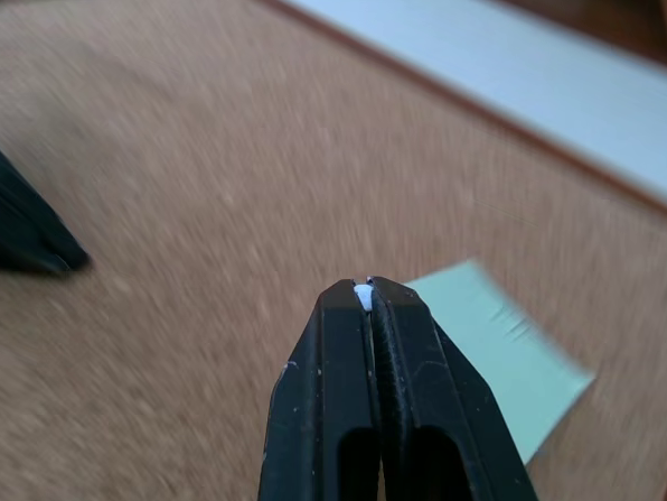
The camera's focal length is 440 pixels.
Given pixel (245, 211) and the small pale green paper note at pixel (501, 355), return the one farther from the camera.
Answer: pixel (245, 211)
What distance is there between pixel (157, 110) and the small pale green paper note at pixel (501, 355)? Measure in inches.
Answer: 6.8 inches
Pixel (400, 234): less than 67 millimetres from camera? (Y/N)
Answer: N
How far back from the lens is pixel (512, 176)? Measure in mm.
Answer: 209 millimetres
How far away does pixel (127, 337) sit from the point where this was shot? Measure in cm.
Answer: 12.0 centimetres
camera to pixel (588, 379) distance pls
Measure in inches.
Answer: 5.4 inches
